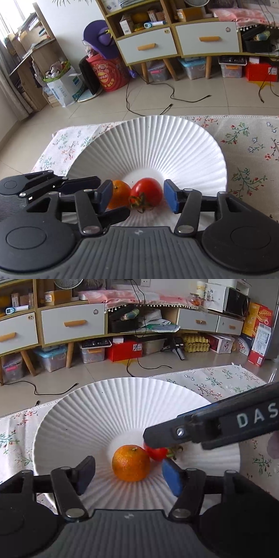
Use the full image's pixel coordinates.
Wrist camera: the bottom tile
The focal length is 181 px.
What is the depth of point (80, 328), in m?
0.874
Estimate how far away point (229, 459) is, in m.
0.150
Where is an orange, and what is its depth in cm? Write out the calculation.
Position in the image: (131, 463)
Edges: (111, 463), (150, 463)
Size in pixels = 150 - 111 = 39 px
Real size: about 3.5 cm
Distance = focal length * real size / size in pixels = 181 * 3.5 / 39 = 16.2 cm
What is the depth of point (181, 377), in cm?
34.0
